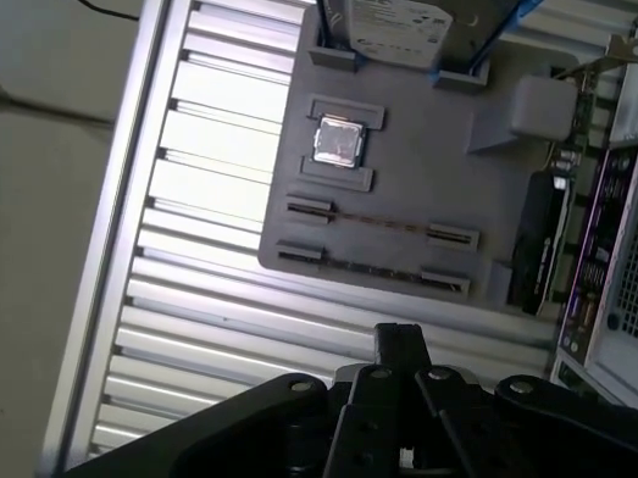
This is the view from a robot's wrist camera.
* **breadth of the small square chip at (337, 135):** 34 millimetres
* **estimated depth of the grey parts holder at (419, 221):** 367 millimetres
* **the small square chip at (337, 135) depth from viewpoint:** 356 millimetres
